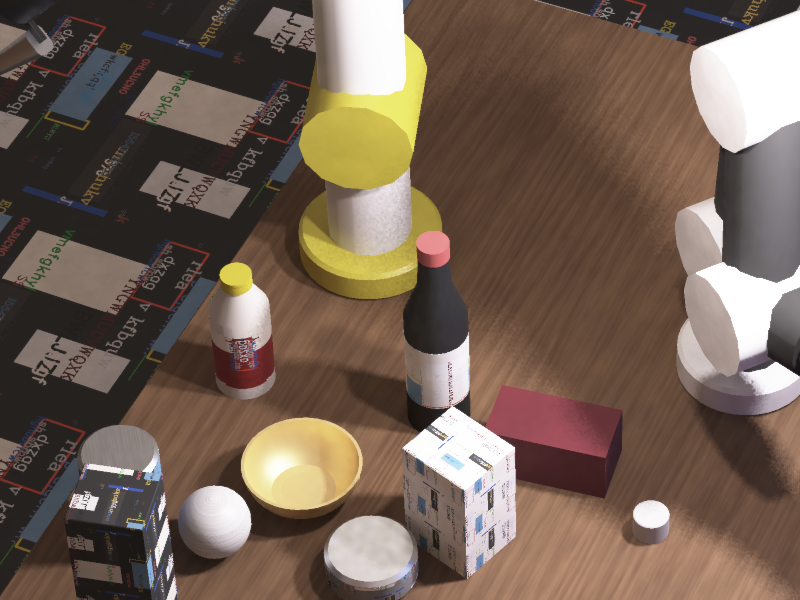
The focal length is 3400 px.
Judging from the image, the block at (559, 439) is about 0.13 m long.
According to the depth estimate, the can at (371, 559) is 3.06 m from the camera.
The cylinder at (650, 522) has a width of 0.03 m.
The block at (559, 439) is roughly 0.08 m across.
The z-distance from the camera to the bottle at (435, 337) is 3.11 m.
